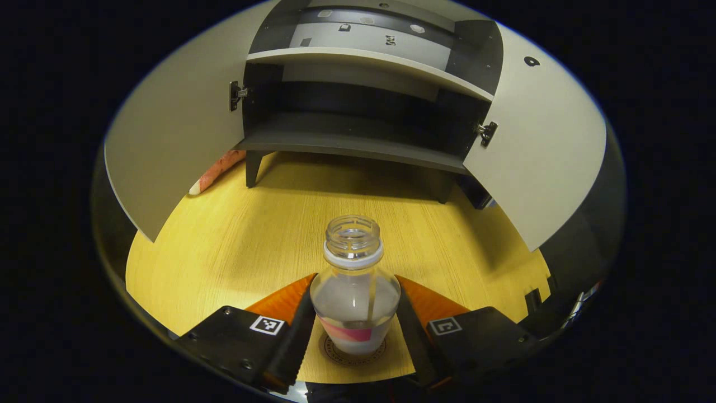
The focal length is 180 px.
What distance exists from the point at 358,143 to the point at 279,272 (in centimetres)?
25.2

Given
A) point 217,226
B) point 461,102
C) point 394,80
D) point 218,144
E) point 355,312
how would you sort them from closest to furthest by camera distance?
1. point 355,312
2. point 218,144
3. point 217,226
4. point 461,102
5. point 394,80

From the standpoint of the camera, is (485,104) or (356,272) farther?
(485,104)

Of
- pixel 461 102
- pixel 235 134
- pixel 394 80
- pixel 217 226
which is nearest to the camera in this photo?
pixel 235 134

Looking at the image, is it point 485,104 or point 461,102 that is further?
point 461,102

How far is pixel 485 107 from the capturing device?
0.225m

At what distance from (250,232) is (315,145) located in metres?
0.187

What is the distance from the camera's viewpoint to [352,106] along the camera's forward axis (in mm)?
435

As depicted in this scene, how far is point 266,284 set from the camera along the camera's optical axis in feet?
0.630

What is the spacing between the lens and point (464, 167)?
0.945 feet

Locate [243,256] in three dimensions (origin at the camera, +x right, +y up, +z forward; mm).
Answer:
(-167, -87, 213)

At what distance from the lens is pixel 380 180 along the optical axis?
406 mm

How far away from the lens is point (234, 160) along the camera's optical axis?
0.363m

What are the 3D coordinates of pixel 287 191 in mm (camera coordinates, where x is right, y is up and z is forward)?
(-138, 28, 330)

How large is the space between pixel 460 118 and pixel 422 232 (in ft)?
0.970

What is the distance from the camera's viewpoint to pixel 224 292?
0.534 feet

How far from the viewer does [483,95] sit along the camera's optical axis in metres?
0.201

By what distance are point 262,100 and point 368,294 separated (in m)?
0.416

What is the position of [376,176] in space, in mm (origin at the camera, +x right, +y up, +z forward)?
(45, 77, 417)

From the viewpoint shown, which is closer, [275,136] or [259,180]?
[275,136]

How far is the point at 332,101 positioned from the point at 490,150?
417mm

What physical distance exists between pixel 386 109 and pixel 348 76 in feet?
0.511

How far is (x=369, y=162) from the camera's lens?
45.8 cm
